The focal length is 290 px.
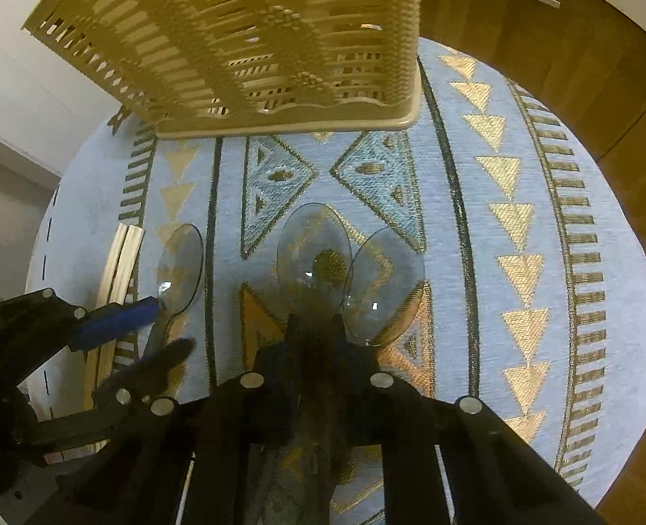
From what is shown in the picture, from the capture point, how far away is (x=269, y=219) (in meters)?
0.148

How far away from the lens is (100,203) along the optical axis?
186 mm

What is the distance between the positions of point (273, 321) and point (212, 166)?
0.101 m

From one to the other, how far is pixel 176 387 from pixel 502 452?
162 millimetres

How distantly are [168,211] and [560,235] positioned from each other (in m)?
0.230

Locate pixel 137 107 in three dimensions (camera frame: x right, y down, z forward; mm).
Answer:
(-122, -102, 143)

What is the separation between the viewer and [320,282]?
13.7cm

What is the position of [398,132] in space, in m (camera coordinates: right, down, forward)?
(0.041, -0.070, 0.142)

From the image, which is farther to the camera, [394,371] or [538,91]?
[538,91]

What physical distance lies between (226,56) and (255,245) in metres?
0.095

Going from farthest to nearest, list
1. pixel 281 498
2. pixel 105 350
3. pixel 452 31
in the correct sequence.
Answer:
1. pixel 452 31
2. pixel 105 350
3. pixel 281 498

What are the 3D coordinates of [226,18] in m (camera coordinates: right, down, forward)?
(-0.036, -0.092, 0.075)

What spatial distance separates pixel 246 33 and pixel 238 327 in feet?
0.448

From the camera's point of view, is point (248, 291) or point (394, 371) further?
point (248, 291)

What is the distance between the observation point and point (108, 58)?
0.087m

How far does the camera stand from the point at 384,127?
14.1 cm

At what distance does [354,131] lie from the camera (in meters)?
0.147

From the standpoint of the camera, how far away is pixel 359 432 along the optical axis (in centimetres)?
6.8

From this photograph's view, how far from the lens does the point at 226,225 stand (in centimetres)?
15.3

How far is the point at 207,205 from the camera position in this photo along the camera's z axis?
15.8cm

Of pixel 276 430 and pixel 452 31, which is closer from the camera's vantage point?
pixel 276 430

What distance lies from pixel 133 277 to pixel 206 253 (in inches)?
2.48

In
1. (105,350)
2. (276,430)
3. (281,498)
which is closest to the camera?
(276,430)
